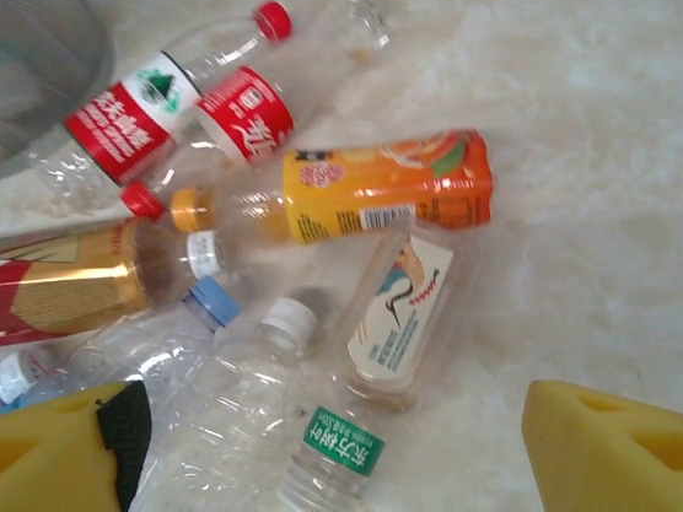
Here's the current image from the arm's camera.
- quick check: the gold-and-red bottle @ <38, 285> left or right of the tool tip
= left
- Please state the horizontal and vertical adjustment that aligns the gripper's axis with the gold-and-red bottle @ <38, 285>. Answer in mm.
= 172 to the left; 82 down
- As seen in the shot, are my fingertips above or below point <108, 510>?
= above
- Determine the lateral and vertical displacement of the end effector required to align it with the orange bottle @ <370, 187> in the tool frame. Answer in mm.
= 22 to the right; 34 down
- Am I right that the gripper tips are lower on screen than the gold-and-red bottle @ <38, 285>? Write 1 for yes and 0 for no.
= 1
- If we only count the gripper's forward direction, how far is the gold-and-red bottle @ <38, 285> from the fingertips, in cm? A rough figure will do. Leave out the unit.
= 17
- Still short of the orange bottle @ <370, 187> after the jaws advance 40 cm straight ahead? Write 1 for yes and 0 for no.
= 0
